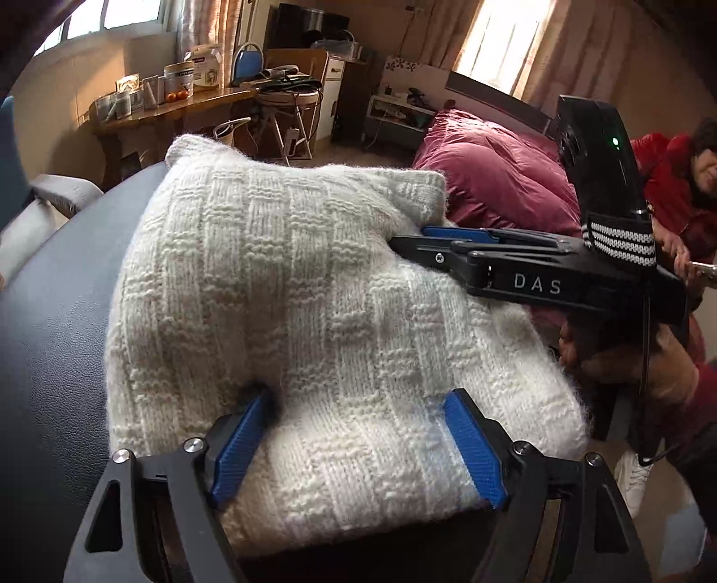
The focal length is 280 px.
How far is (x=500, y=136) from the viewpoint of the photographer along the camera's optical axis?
1.045 meters

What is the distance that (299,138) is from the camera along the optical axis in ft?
4.607

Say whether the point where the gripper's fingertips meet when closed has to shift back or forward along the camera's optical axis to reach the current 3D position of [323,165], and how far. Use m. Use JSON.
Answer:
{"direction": "forward", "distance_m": 1.423}

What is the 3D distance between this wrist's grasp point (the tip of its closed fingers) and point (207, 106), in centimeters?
99.1

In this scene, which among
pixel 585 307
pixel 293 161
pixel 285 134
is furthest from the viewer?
pixel 293 161

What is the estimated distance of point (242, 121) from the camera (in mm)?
689

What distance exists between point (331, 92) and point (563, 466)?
2.115 metres

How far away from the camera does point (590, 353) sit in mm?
116

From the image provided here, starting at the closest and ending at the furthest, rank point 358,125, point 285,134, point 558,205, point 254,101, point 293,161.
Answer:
1. point 558,205
2. point 254,101
3. point 285,134
4. point 293,161
5. point 358,125

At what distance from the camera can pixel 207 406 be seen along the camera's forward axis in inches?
3.86

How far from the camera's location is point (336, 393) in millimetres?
112

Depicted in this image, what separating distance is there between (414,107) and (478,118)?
0.532 meters

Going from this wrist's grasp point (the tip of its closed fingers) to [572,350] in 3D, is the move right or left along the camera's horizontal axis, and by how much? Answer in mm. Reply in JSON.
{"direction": "right", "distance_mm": 128}

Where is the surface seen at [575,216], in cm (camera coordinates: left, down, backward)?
(-66.3, -30.2, -61.0)

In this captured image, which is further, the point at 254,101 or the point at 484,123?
the point at 484,123

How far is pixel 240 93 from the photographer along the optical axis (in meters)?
0.710

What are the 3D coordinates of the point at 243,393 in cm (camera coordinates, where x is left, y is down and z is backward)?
(4.9, 3.3, -10.8)

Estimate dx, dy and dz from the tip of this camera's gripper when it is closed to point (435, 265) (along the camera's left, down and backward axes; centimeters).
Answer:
(-4.1, -6.1, -1.1)

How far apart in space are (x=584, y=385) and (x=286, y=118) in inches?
64.51

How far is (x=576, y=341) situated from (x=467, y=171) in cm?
56.2

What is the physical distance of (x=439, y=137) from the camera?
32.54 inches

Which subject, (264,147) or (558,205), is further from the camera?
(264,147)

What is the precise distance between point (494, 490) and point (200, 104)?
1.032 metres

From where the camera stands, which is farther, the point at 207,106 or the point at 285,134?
the point at 285,134

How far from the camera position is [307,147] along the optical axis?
1525 mm

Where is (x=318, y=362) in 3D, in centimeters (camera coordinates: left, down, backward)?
(1.7, 2.0, -11.6)

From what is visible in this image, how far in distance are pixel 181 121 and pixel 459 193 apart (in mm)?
834
